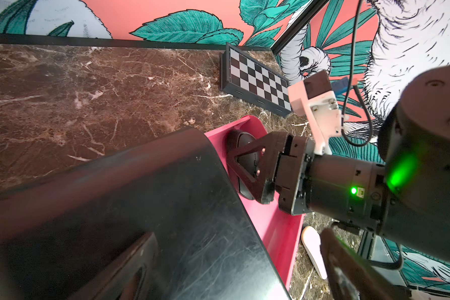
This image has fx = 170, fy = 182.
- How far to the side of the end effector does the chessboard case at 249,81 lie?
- Right 3 cm
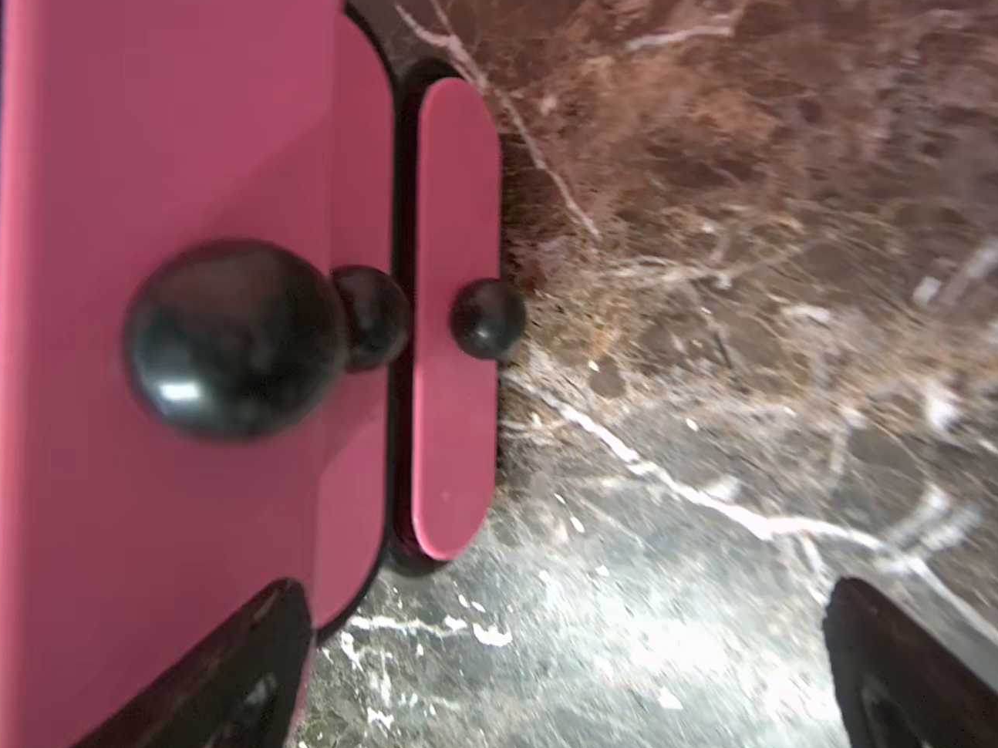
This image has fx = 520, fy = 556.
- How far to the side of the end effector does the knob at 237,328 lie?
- Left 5 cm
